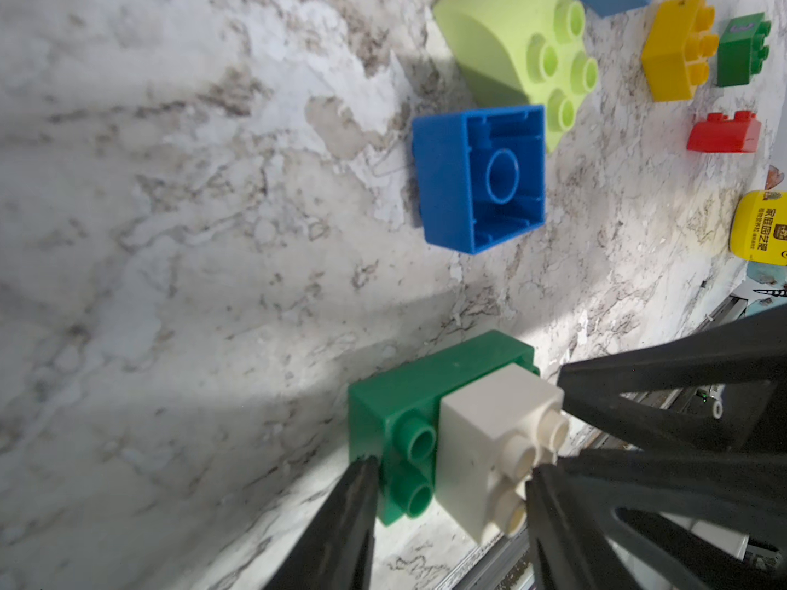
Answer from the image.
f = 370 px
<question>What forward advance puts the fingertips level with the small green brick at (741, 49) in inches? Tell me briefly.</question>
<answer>Still 9.3 inches.</answer>
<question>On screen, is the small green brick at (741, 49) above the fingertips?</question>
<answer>Yes.</answer>
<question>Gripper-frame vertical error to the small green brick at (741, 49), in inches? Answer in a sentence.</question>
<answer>Shift 3.9 inches up.</answer>
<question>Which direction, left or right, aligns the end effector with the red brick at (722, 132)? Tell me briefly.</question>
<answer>Easy: right.</answer>
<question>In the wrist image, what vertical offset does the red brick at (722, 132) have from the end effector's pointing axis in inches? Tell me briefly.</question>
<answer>2.0 inches up in the wrist view.</answer>
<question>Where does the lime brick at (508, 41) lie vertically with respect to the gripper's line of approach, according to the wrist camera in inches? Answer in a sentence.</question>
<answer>Offset is 3.7 inches up.</answer>
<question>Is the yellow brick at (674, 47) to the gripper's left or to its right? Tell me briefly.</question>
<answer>Going by the photo, right.</answer>
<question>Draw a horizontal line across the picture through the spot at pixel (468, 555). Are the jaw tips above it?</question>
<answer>Yes.</answer>
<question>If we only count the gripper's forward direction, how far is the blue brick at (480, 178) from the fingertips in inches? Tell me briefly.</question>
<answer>1.2 inches along the approach axis.</answer>
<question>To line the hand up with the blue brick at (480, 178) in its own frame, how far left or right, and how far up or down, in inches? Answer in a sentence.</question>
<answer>The alignment correction needed for the blue brick at (480, 178) in the tool frame is 0.3 inches right and 2.5 inches up.</answer>
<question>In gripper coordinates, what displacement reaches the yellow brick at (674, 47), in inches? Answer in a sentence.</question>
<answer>Move the gripper 4.3 inches right, 3.8 inches up and 5.5 inches forward.</answer>
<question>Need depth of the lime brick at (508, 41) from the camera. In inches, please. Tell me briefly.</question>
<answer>Looks like 3.7 inches.</answer>
